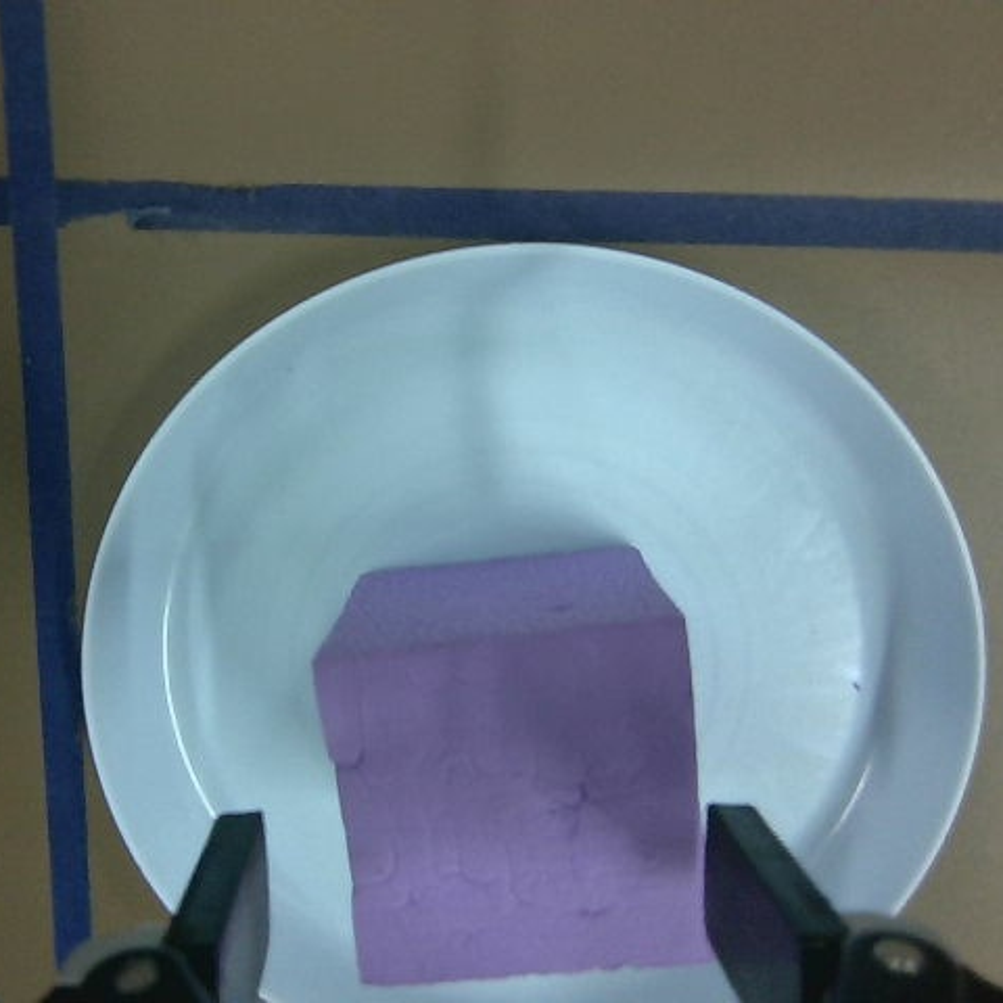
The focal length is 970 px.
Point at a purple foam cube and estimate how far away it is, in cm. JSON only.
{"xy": [510, 774], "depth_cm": 15.7}
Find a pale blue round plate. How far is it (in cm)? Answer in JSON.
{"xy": [262, 525], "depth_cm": 21.1}
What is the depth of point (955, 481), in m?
0.206
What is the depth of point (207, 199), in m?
0.203
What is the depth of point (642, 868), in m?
0.158
